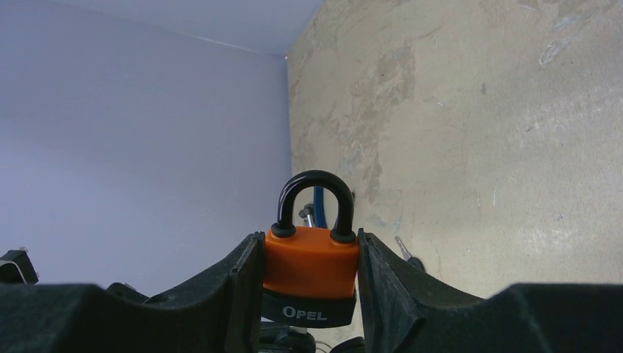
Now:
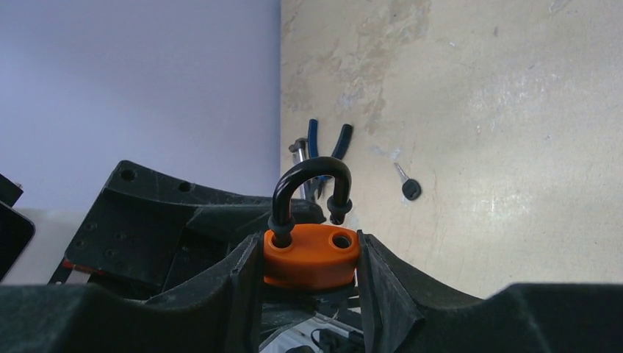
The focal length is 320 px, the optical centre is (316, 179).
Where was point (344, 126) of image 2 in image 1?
hidden
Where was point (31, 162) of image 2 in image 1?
[50, 253]
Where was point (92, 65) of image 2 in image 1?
[107, 154]
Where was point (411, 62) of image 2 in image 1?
[402, 125]
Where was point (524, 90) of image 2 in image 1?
[524, 157]
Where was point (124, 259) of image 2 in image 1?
moved
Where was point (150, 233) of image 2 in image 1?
moved
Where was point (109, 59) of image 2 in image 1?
[122, 146]
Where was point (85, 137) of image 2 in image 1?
[99, 223]
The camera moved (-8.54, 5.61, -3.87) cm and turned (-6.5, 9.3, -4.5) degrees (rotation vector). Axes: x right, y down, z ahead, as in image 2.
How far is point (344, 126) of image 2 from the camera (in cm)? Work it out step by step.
Same point in image 1: hidden, so can't triangulate
Depth by eye ≈ 54.4 cm
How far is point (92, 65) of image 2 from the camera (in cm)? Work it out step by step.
Same point in image 1: (107, 154)
Lens distortion: small
Without the rotation = (107, 154) rotated by (6.5, -9.3, 4.5) degrees = (23, 90)
Shift in x = 23 - 92 = -69 px
Pixels from centre = 23 - 316 = -293 px
Depth = (focal length · move right - pixels from centre · move ahead) / shift = (320 · (-8.54) - (-293) · (-3.87)) / (-69) = (-2732.8 - 1133.91) / (-69) = -3866.71 / (-69) = 56.0 cm
